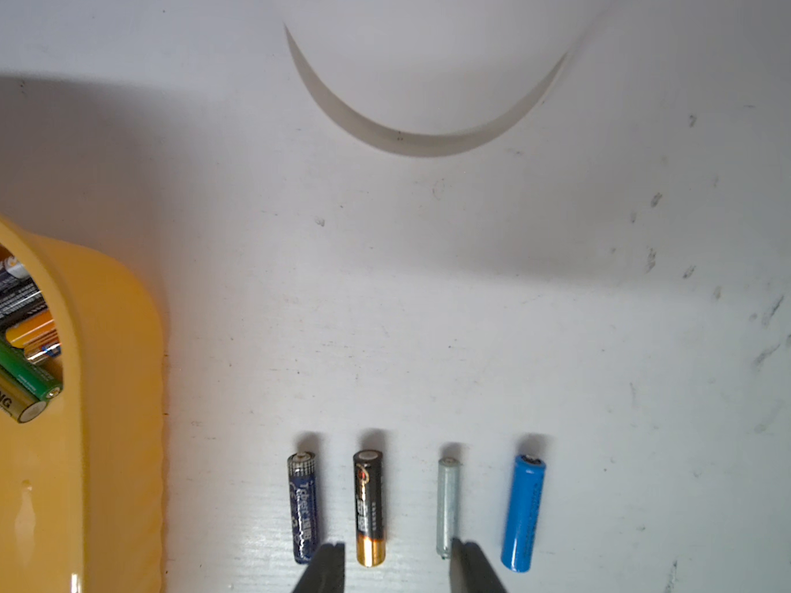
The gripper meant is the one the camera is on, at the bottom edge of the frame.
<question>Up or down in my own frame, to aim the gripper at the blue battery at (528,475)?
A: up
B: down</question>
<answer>B</answer>
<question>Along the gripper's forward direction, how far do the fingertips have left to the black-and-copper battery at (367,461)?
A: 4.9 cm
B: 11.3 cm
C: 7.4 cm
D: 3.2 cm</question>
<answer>C</answer>
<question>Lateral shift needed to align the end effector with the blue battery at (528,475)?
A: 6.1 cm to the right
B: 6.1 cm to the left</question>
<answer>A</answer>
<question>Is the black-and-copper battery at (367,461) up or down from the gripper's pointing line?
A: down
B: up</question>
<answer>A</answer>
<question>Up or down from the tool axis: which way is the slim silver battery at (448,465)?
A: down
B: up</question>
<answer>A</answer>
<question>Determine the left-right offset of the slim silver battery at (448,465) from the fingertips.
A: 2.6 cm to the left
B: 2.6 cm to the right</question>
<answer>B</answer>
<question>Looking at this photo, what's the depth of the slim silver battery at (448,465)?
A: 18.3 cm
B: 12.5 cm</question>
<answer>A</answer>
